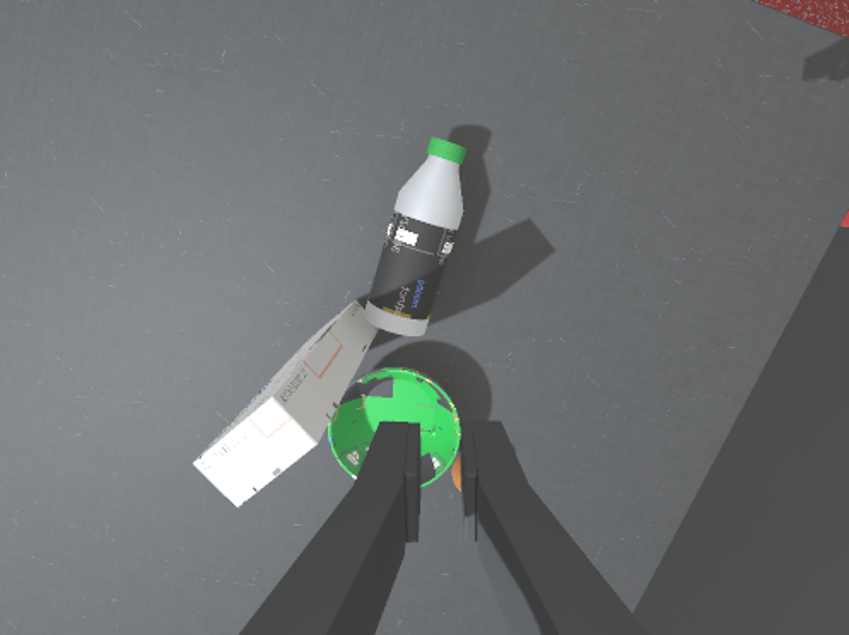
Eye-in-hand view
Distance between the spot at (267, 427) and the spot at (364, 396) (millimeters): 235
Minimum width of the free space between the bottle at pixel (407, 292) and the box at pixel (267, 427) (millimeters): 5
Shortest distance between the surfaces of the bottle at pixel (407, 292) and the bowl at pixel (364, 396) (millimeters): 31
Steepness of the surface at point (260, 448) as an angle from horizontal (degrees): 0
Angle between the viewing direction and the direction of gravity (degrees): 15
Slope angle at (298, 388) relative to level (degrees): 90
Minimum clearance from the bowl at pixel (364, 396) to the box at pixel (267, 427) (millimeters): 16
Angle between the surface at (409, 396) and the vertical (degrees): 90
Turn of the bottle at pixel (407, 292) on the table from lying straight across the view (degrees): 73
